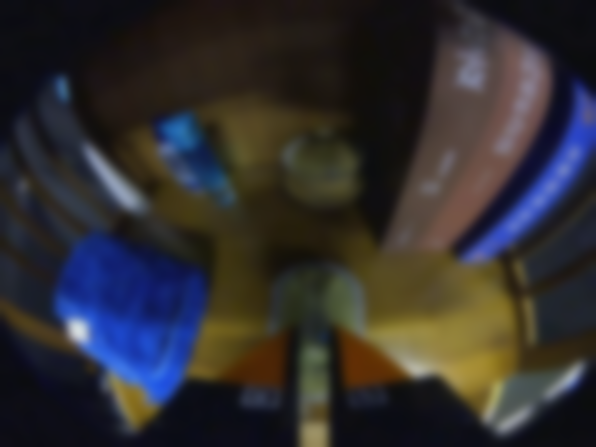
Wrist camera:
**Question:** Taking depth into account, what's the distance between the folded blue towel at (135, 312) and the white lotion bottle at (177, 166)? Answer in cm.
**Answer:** 19.6

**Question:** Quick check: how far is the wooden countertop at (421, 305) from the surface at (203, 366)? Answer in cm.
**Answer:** 21.4

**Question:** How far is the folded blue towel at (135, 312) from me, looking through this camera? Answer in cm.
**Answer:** 13.8

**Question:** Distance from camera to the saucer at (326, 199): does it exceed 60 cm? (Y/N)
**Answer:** N

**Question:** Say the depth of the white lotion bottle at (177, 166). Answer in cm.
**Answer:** 24.5

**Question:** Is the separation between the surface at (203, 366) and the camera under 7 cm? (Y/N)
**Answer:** N

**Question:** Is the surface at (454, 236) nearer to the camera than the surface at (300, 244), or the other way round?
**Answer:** surface at (454, 236)

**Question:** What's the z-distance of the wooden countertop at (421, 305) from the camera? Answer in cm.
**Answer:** 16.6

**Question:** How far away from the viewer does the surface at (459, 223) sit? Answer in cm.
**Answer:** 14.7

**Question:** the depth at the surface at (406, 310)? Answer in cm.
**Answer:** 16.6

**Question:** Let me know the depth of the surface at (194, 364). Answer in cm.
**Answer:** 15.7

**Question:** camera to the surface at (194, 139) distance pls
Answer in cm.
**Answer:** 18.2

